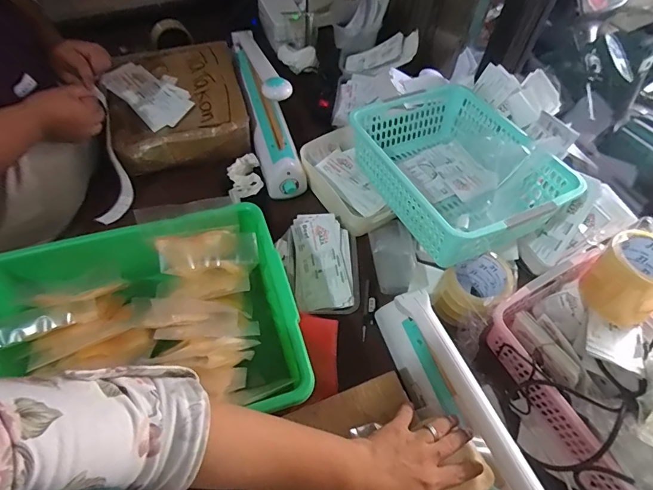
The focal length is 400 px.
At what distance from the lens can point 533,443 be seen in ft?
1.841

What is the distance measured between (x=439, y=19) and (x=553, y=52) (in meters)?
0.403

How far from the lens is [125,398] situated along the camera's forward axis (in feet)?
1.011

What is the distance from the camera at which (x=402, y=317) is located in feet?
1.995

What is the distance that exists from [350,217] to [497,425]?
38.5 cm

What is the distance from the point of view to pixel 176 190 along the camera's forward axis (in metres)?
0.820

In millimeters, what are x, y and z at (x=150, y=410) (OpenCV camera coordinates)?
(-139, 130, 318)

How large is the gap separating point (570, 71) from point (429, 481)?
1188 mm

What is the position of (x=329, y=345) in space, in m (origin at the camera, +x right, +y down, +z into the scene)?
(0.004, 0.140, 0.565)

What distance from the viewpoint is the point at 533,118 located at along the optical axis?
0.688m

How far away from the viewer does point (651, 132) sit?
3.887ft

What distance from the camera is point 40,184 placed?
0.643 meters

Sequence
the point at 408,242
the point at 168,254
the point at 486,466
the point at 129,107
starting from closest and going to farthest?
the point at 486,466
the point at 168,254
the point at 408,242
the point at 129,107

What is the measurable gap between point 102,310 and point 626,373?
0.715 m

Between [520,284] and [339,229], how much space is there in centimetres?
29.9

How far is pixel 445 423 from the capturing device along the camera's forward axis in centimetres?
46.8

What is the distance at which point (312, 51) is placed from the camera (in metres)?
0.935

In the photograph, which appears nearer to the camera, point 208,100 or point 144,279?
point 144,279

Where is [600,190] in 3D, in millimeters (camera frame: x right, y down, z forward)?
(429, -85, 631)

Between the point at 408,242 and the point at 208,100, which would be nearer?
the point at 408,242

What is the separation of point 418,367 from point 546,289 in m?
0.260

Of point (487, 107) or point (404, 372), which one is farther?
point (487, 107)

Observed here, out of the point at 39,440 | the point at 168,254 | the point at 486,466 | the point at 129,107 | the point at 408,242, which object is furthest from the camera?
the point at 129,107
